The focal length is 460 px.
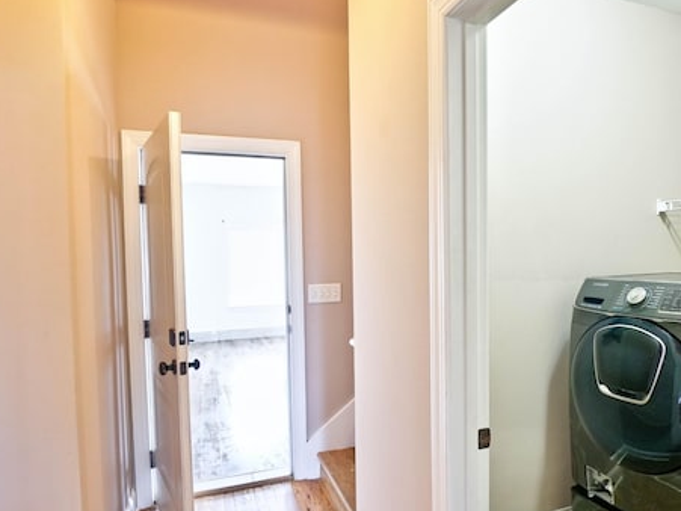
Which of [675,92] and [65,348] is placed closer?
[65,348]

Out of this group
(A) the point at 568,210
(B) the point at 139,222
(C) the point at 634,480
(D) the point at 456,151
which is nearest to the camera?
(D) the point at 456,151

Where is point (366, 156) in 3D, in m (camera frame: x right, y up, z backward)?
(0.11, 0.38, -1.78)

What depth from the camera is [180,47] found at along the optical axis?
275 cm

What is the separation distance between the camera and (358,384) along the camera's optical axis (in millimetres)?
1940

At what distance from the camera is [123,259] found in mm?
2620

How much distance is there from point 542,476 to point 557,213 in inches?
48.4

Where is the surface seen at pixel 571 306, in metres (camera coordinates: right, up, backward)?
(1.09, -0.24, -2.06)

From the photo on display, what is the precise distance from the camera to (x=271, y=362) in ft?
20.2

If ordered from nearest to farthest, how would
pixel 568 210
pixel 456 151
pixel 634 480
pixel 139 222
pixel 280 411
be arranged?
1. pixel 456 151
2. pixel 634 480
3. pixel 568 210
4. pixel 139 222
5. pixel 280 411

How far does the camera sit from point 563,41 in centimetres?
204

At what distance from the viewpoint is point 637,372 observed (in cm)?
157

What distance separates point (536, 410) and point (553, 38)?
5.59 feet

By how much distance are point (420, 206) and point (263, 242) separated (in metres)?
6.19

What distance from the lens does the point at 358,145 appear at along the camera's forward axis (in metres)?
1.85

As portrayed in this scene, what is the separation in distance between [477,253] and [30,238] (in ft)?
4.82

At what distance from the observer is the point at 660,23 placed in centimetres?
214

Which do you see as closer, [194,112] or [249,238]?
[194,112]

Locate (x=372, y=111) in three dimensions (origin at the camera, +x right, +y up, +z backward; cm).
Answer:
(12, 53, -170)

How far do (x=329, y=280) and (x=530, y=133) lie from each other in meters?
1.53

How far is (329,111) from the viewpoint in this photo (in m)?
2.98

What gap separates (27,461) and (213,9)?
241cm

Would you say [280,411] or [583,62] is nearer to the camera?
[583,62]
